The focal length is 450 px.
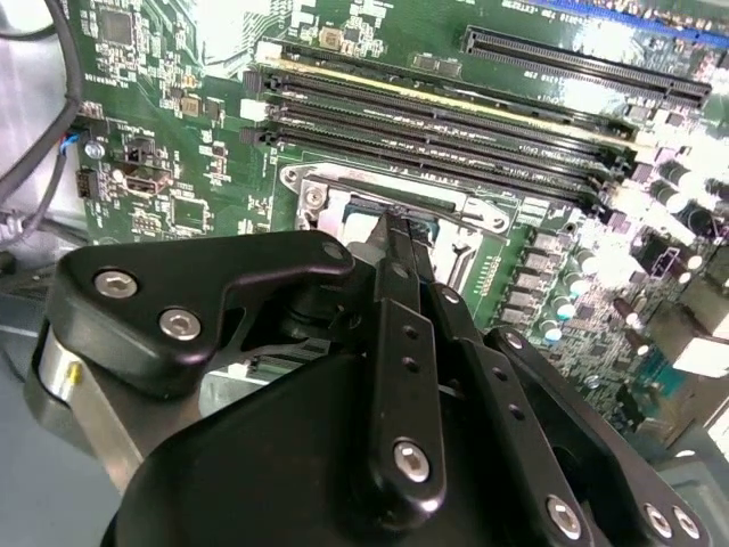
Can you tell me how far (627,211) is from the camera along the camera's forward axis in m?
0.178

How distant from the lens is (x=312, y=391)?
0.252 feet

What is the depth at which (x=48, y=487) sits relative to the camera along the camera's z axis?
184 millimetres

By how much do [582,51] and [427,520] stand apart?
16.9 cm

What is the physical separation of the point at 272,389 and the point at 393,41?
0.143 m

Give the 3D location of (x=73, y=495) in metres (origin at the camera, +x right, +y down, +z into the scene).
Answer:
(-0.119, 0.092, 0.184)

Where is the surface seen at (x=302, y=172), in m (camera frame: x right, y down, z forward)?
(-0.026, -0.043, 0.196)

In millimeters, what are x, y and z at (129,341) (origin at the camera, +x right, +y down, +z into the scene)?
(-34, 10, 66)

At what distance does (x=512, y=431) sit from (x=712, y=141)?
0.172 m

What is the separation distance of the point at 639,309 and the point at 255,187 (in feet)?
0.623

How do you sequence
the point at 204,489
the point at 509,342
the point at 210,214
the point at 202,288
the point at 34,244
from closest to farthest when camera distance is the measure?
the point at 204,489
the point at 202,288
the point at 509,342
the point at 210,214
the point at 34,244

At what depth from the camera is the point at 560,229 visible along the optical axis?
20.1 centimetres

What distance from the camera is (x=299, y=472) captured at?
6.2 centimetres

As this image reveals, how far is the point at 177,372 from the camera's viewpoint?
68 mm

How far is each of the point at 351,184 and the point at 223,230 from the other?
0.066 m

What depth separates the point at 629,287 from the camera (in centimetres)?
21.4

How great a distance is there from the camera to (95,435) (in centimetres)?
7.1

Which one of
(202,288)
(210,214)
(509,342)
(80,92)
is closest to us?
(202,288)

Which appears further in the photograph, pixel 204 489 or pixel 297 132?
pixel 297 132

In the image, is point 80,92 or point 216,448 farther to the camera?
point 80,92

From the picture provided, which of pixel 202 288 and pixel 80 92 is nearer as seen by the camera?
pixel 202 288

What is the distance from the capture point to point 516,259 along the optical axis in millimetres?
210

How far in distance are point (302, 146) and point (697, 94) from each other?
148 mm
